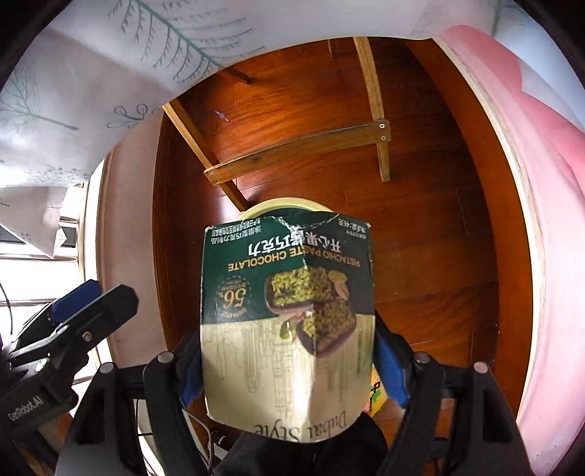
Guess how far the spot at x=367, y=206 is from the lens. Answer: about 51.0 centimeters
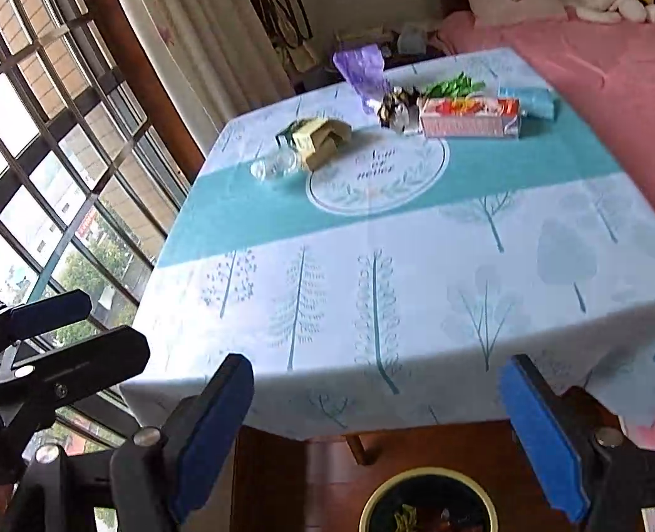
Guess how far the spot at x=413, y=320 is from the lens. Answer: about 33.4 centimeters
